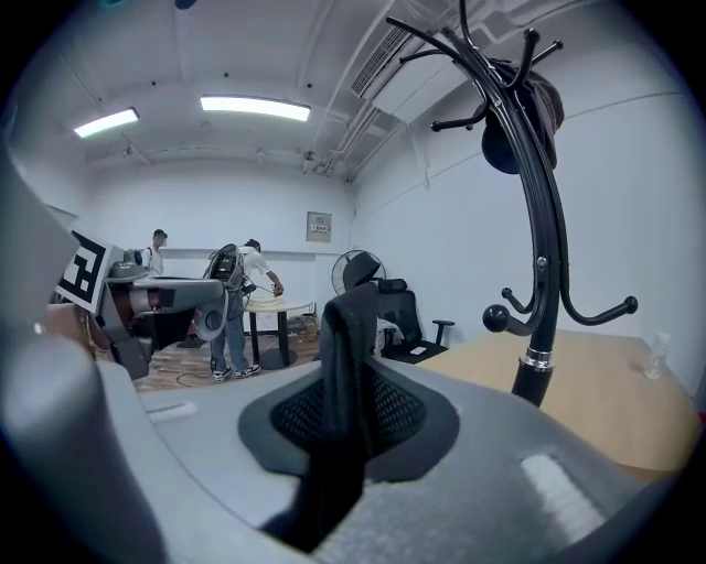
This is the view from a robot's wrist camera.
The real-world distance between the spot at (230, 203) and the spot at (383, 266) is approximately 8.5 ft.
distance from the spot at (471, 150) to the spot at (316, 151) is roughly 7.4 ft
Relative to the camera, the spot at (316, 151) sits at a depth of 7.5 ft.
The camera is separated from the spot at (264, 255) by 8.1 ft.
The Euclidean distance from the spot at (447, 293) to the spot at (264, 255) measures 8.5 ft.
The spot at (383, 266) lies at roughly 7.3 ft from the camera.
